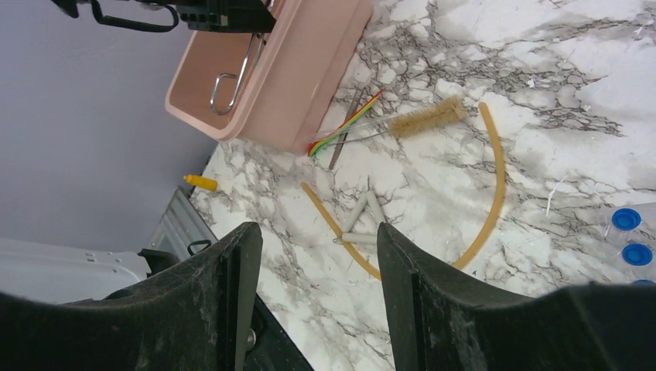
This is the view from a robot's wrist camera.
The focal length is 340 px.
Distance of the point at (326, 289) from the lens? Tell me briefly.
The point at (326, 289) sits 420 millimetres from the camera.
Which object lies further away from the lens, the point at (190, 139) or the point at (490, 79)? Use a full sentence.
Between the point at (190, 139) and the point at (490, 79), the object deeper in the scene is the point at (190, 139).
Need depth of the point at (640, 208) from the camera. Tell me briefly.
The depth of the point at (640, 208) is 259 millimetres.
If you stretched a string from the point at (190, 139) straight to the point at (490, 79), how long would it be? Use a full sentence.
The estimated distance from the point at (490, 79) to the point at (190, 139) is 554 millimetres.
